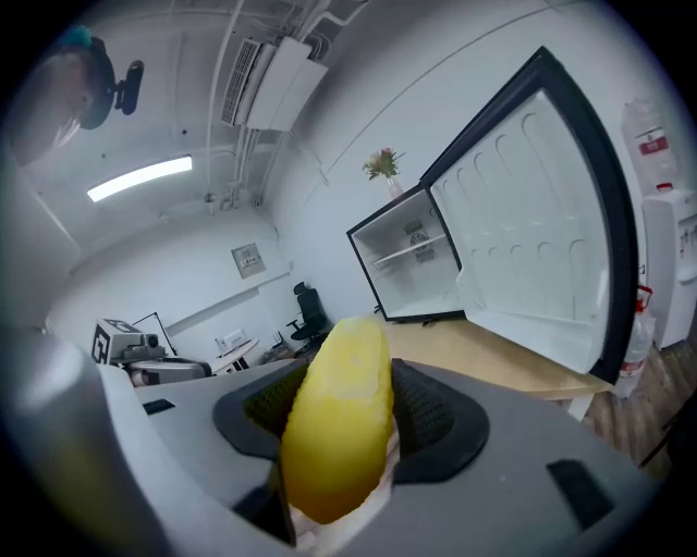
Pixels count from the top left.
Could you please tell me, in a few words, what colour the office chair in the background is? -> Black
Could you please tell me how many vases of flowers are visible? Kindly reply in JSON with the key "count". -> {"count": 1}
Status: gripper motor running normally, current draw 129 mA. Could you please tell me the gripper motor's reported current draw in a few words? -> 129 mA
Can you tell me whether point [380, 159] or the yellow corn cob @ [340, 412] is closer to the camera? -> yellow corn cob @ [340, 412]
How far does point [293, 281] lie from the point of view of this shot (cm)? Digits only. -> 311.0
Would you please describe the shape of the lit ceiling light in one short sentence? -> The lit ceiling light is a long, narrow strip.
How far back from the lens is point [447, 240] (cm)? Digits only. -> 62.8
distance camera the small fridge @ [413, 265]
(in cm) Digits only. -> 78.1
